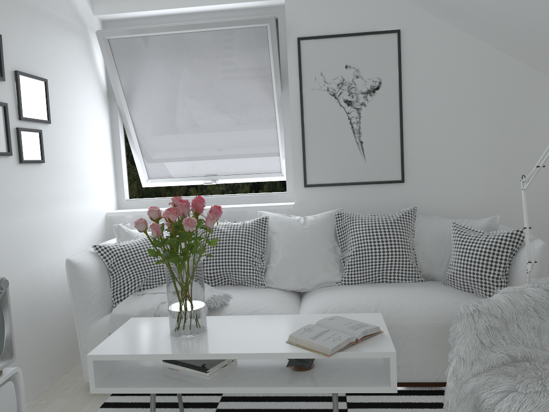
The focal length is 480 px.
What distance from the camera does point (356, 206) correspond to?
11.4 ft

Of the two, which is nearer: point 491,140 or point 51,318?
point 51,318

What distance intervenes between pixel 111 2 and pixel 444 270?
3.00m

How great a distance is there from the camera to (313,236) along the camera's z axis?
120 inches

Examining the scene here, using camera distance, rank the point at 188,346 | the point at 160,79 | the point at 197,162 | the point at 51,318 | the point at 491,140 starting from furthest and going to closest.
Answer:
the point at 197,162 > the point at 160,79 > the point at 491,140 > the point at 51,318 > the point at 188,346

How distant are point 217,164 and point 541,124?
245cm

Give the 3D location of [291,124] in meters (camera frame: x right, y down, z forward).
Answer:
(0.12, -0.60, 3.47)

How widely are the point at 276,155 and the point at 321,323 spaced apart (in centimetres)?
214

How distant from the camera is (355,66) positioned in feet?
11.1

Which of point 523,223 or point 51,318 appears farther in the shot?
point 523,223

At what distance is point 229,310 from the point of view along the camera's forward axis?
263 cm

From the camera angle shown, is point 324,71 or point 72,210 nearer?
point 72,210

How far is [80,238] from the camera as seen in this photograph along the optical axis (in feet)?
10.5

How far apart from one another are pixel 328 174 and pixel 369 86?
69 centimetres

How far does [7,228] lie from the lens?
247 cm

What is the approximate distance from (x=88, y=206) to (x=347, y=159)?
1868mm

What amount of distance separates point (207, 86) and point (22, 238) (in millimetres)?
1735

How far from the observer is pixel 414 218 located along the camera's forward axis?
3.07m

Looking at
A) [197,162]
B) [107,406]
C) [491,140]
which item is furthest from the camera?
[197,162]

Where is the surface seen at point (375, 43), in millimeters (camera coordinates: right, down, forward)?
(708, -1147, 3350)

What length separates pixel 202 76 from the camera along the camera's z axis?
3.58 metres

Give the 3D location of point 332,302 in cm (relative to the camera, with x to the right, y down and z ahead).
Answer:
(32, 53, 264)

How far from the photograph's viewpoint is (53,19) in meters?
2.99
